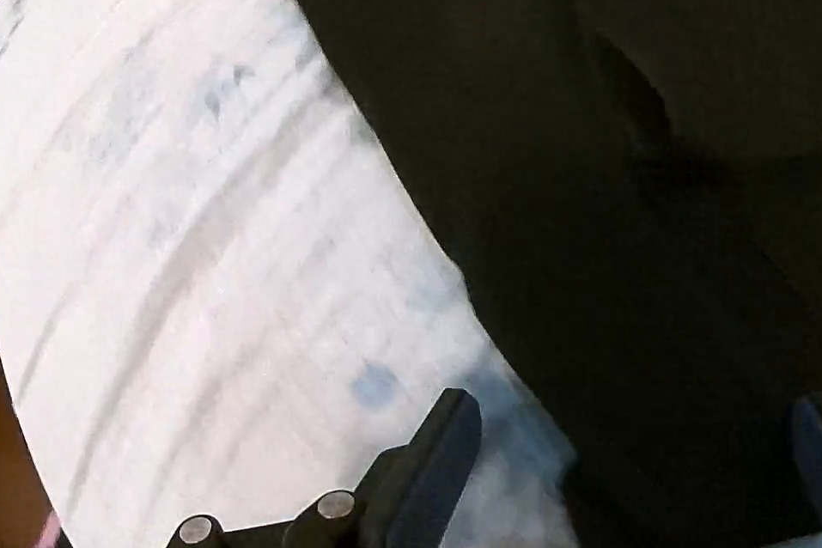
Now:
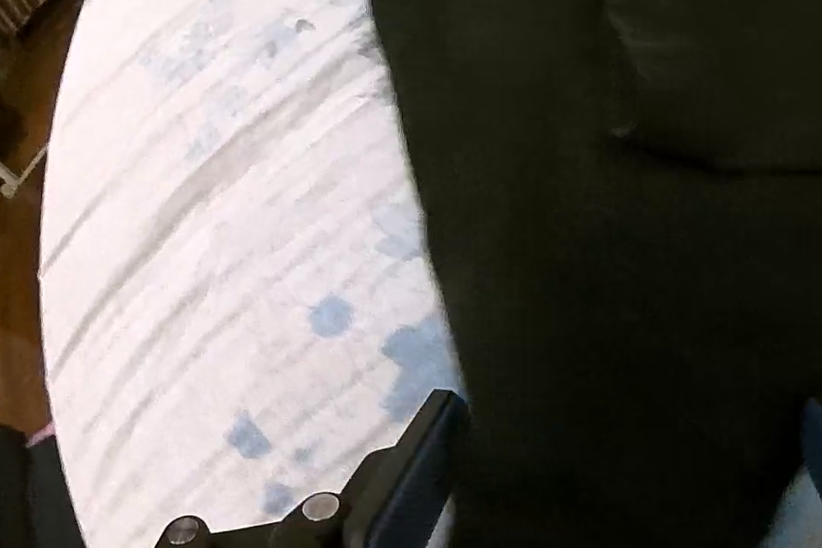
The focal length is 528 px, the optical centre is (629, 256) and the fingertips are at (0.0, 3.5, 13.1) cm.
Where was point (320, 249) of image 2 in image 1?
[341, 316]
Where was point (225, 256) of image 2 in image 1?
[233, 344]
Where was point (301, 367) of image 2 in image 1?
[358, 444]
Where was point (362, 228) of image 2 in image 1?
[381, 285]
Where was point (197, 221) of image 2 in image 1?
[187, 312]
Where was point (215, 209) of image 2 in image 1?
[203, 295]
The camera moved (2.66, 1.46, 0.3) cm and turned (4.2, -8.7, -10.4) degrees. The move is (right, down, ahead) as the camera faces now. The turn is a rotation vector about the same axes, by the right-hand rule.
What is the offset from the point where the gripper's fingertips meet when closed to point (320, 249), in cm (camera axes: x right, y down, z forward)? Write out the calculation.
In image 1: (341, 316)
Lens distortion: too large to triangulate
Estimated depth ≈ 12.5 cm
Right of the camera ≈ -8.3 cm
Down from the camera ≈ -0.2 cm
From the fingertips = (right, down, depth) − fingertips = (-8.3, -0.2, 12.5) − (0.0, 3.5, 13.1) = (-8.3, -3.7, -0.6) cm
Is that point where the fingertips would close? no
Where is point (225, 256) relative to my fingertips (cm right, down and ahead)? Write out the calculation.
In image 1: (233, 344)
Lens distortion: too large to triangulate
Estimated depth ≈ 12.3 cm
Right of the camera ≈ -12.0 cm
Down from the camera ≈ 0.0 cm
From the fingertips = (right, down, depth) − fingertips = (-12.0, 0.0, 12.3) − (0.0, 3.5, 13.1) = (-12.0, -3.5, -0.8) cm
Is that point where the fingertips would close? no
